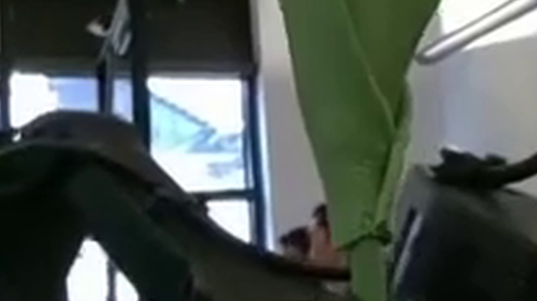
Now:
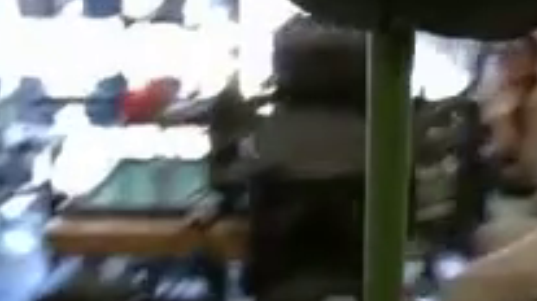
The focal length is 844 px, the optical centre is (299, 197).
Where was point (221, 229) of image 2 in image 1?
out of view
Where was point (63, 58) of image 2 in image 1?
out of view
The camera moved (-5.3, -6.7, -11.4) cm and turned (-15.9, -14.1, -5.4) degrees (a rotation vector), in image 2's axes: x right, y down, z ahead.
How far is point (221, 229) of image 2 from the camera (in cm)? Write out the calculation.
Match in image 1: out of view, so can't triangulate
Depth: about 190.5 cm
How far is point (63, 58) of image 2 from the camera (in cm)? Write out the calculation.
Match in image 1: out of view, so can't triangulate
Depth: about 414.1 cm
